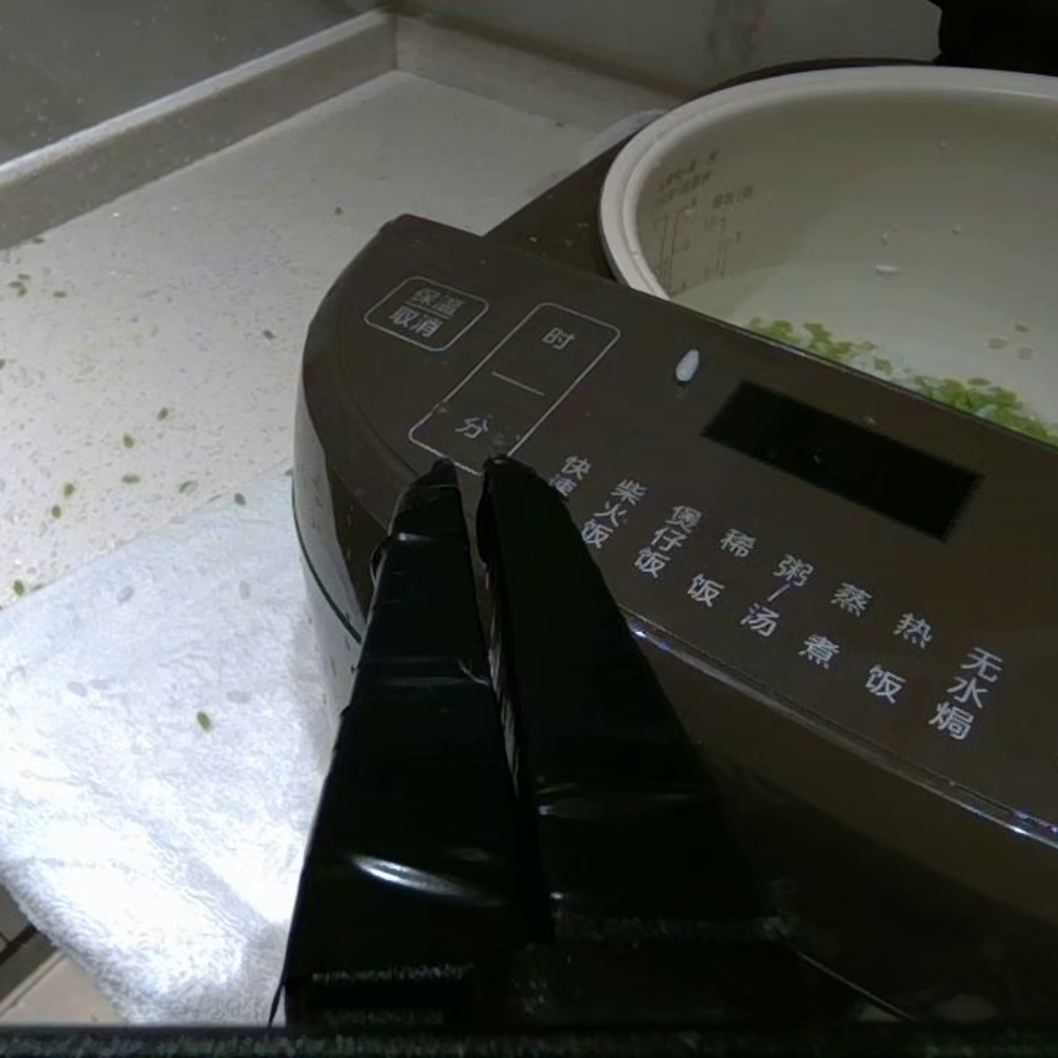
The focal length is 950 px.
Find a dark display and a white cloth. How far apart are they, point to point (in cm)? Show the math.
Dark display: pixel (885, 475), depth ≈ 15.7 cm
White cloth: pixel (134, 817), depth ≈ 32.6 cm
Difference in the image plane ≈ 20.5 cm
Depth difference = 32.6 - 15.7 = 16.9 cm
Straight-line distance = √(difference in the image plane² + depth difference²) = √(20.5² + 16.9²) = 26.6 cm
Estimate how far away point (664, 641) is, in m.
0.143
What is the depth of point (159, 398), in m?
0.489
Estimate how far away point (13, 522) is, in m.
0.429
